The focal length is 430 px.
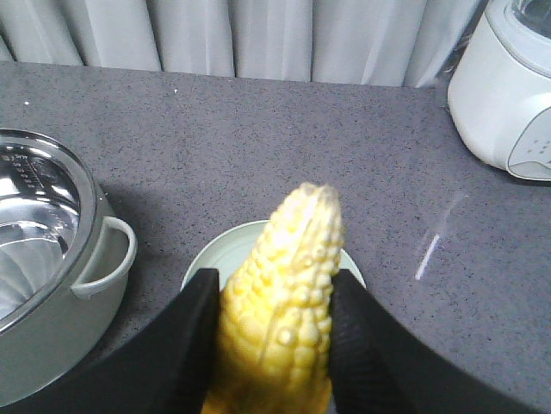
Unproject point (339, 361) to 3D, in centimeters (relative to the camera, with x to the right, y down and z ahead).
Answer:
(1.6, 4.2, 10.6)

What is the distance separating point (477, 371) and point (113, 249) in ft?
1.251

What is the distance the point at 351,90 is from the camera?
713mm

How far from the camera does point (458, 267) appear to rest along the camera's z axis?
51.1cm

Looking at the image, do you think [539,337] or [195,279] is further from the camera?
[539,337]

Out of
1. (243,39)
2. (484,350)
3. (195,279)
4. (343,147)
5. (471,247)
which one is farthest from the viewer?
(243,39)

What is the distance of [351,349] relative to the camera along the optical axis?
9.6 centimetres

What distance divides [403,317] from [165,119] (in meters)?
0.439

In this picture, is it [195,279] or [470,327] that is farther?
[470,327]

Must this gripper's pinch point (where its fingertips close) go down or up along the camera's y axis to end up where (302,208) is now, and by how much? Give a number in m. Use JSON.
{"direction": "up", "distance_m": 0.026}

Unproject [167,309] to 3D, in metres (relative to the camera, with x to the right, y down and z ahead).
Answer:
(-0.023, 0.025, 0.092)

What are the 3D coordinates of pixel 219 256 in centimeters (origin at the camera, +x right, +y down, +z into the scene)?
(-6.3, 7.4, 49.7)

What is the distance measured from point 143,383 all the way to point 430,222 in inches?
21.00

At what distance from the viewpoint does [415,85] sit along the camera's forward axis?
0.723 m

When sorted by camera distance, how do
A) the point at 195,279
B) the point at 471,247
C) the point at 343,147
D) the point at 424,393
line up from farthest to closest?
1. the point at 343,147
2. the point at 471,247
3. the point at 195,279
4. the point at 424,393

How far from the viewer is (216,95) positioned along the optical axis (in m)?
0.697

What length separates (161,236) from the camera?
525mm

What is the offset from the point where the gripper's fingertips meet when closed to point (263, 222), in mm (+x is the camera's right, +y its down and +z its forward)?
(-14, 5, 388)

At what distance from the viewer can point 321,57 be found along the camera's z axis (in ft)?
2.317

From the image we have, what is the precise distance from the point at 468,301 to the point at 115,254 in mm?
383

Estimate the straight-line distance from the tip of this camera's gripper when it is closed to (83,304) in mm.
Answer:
310

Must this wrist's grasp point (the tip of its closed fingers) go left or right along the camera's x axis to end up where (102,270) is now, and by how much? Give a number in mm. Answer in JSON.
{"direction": "left", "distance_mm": 153}

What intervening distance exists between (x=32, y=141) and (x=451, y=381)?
467 millimetres

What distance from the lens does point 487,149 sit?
1.891 ft

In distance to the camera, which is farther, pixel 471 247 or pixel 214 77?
pixel 214 77

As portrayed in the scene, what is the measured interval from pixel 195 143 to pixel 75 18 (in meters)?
0.286

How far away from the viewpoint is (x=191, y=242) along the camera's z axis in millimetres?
520
